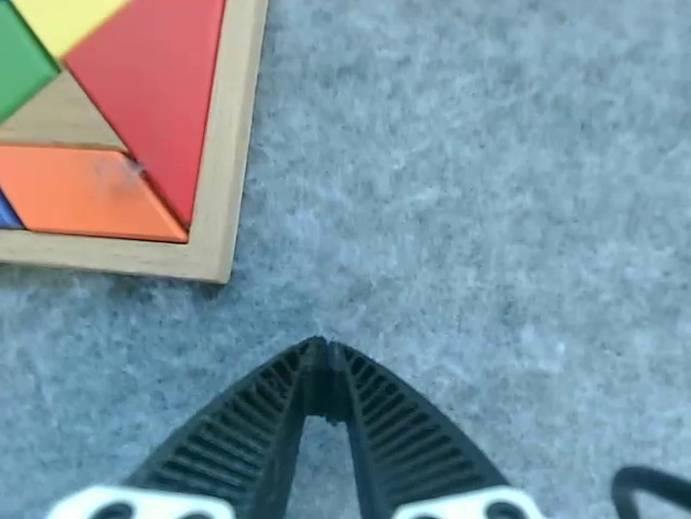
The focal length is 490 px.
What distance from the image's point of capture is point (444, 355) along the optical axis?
13.2cm

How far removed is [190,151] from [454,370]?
0.314ft

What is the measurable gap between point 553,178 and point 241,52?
97mm

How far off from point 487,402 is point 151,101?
0.127 metres

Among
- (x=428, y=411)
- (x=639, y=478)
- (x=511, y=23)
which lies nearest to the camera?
(x=428, y=411)

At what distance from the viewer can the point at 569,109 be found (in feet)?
0.454

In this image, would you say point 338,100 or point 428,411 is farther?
point 338,100

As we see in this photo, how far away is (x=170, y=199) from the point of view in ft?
0.453

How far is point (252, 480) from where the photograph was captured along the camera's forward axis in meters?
0.082

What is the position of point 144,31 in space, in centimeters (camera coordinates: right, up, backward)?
(-6.4, 6.8, -14.7)

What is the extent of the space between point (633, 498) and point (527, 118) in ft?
0.340

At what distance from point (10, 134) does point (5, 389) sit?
7.6 cm

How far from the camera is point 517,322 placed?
13.1 centimetres

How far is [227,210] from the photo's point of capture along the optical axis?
136mm

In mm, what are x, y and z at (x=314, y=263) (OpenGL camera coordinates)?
(-13, -1, -140)

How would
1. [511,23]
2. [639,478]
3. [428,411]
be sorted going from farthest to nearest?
[511,23]
[639,478]
[428,411]

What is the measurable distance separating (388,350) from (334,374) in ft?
0.073

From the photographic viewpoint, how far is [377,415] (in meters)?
0.098

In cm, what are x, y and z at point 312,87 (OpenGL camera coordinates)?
(-1.4, 5.2, -14.8)

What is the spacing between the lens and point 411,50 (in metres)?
0.146

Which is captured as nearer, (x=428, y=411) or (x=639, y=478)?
(x=428, y=411)

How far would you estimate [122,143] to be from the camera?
5.58 inches
